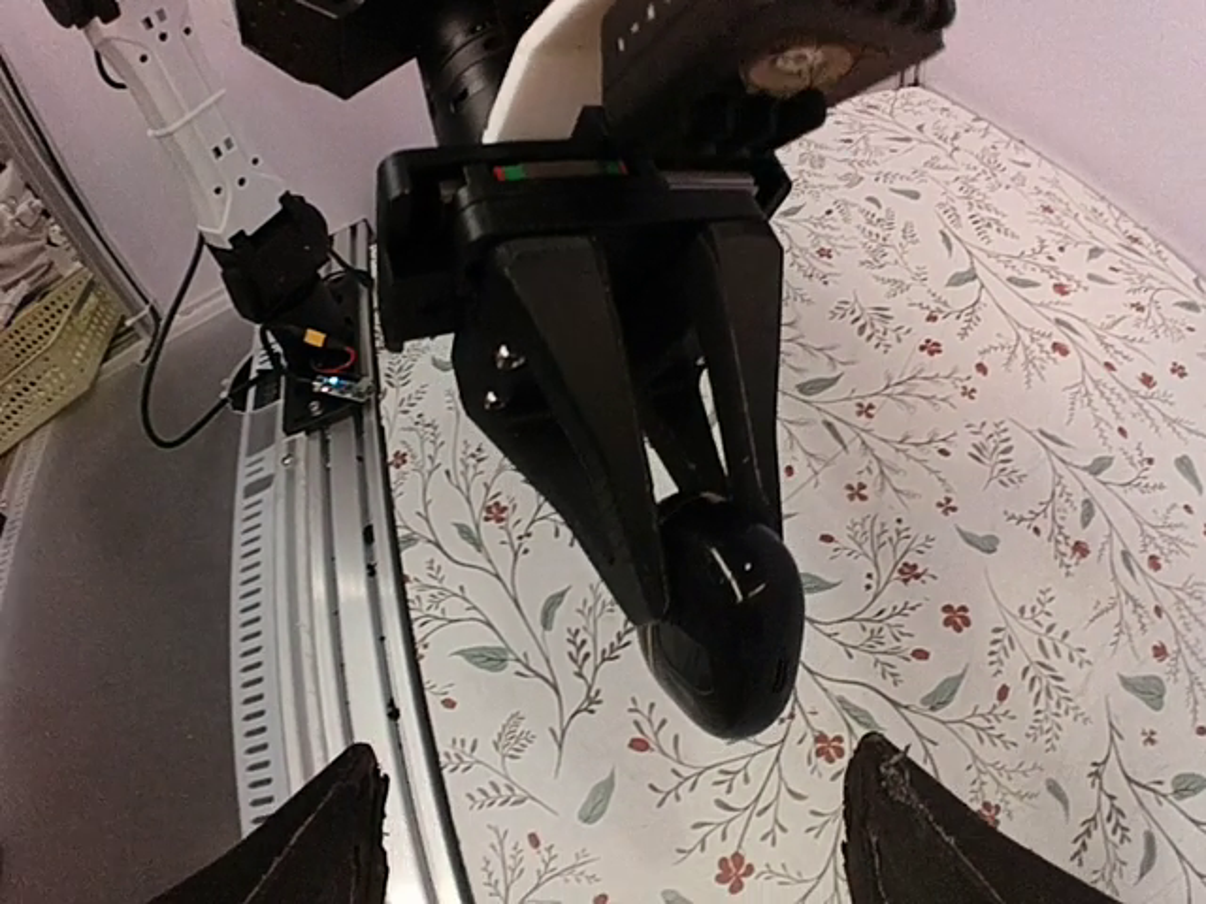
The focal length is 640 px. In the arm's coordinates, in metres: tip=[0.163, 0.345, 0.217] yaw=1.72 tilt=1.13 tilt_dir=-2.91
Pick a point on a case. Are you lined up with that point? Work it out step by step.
Case: at (726, 622)
Where the gripper would land, going straight down: (696, 845)
Offset right in the image ≈ 0.021 m
Offset up in the image ≈ 0.029 m
Image right, in the arm's axes = (cos(yaw), sin(yaw)) = (cos(1.72), sin(1.72)) = (-0.149, 0.989)
Image up, in the arm's axes = (-sin(yaw), cos(yaw)) = (-0.989, -0.149)
Move = offset right × image right + offset up × image up = 0.021 × (-0.149, 0.989) + 0.029 × (-0.989, -0.149) = (-0.032, 0.016) m
New position = tip + move = (0.163, 0.345) + (-0.032, 0.016) = (0.131, 0.361) m
Length of the move = √((-0.032)² + 0.016²) = 0.036 m
Lined up (within 0.02 m)? 0.036 ≥ 0.02, so no
